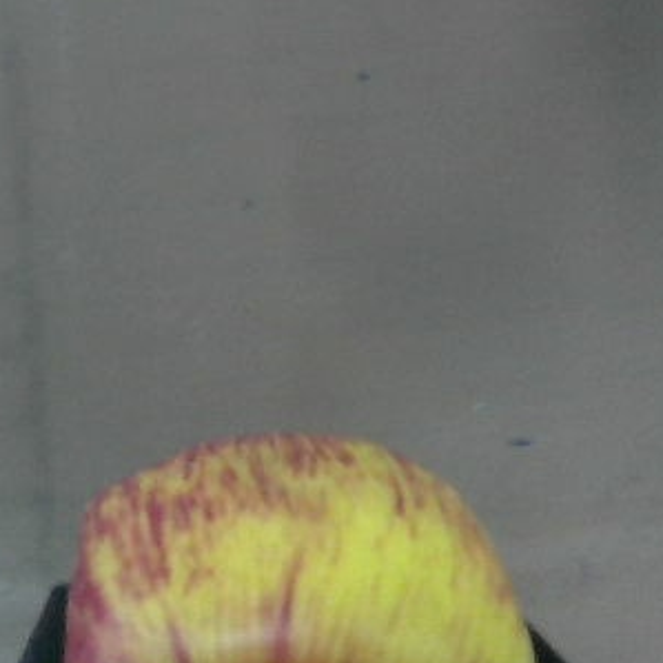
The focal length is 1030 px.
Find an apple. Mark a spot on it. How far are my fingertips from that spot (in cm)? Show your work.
Where the fingertips would meet: at (274, 638), depth ≈ 16.0 cm
Apple: at (293, 624), depth ≈ 11.5 cm
Forward = object depth - fingertip depth = 11.5 - 16.0 = -4.5 cm
Right of the fingertips ≈ -0.1 cm
Down from the fingertips ≈ -1.8 cm
Distance = √(forward² + right² + down²) = √((-4.5)² + (-0.1)² + (-1.8)²) = 4.8 cm
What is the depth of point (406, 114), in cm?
28.9
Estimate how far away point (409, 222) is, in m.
0.29
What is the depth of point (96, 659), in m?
0.12
